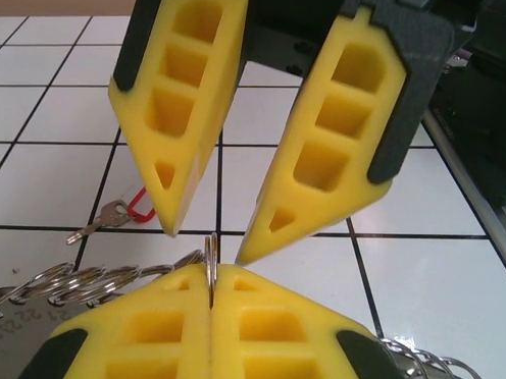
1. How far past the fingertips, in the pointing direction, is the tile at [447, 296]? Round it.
Close to 12 cm.
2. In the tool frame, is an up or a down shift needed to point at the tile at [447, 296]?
The gripper should go down.
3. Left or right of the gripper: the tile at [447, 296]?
Right, I think.
